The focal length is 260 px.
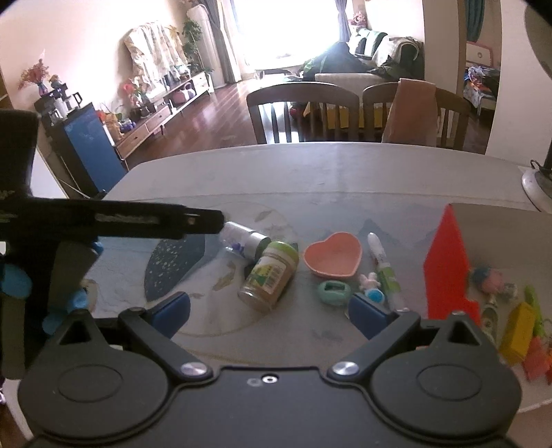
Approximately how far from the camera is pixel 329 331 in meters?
0.261

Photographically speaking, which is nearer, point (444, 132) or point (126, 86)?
point (444, 132)

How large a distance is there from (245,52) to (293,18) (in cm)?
110.7

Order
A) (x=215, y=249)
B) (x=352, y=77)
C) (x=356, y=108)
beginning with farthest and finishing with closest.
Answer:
(x=352, y=77) > (x=356, y=108) > (x=215, y=249)

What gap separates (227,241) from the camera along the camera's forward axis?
1.158 ft

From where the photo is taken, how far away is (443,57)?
1.201 m

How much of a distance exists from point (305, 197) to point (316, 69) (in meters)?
1.857

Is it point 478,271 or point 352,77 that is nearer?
point 478,271

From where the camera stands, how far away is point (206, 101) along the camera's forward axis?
146.81 inches

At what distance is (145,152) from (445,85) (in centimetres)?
308.6

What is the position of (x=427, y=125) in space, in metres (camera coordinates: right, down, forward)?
(0.591, -0.412, 0.775)

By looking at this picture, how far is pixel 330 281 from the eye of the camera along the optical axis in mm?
283

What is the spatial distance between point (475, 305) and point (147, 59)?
383.5 centimetres

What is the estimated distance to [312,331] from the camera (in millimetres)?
266

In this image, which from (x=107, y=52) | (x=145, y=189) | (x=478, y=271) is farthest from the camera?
(x=107, y=52)

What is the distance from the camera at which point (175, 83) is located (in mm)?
3198

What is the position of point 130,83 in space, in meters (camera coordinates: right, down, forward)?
(-1.757, -1.895, 2.432)

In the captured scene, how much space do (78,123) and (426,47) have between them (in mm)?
2837

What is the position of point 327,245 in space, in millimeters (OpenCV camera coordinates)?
(71, 13, 321)

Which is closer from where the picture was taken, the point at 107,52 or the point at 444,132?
the point at 444,132

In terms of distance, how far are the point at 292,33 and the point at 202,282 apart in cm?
471.9

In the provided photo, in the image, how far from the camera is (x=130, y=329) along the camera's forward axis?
0.069 meters

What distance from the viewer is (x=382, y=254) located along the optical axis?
0.295 metres
